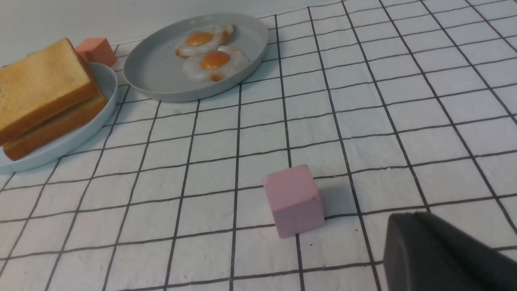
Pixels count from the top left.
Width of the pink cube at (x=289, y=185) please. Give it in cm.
3.3 centimetres
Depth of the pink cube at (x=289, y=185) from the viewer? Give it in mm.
256 millimetres
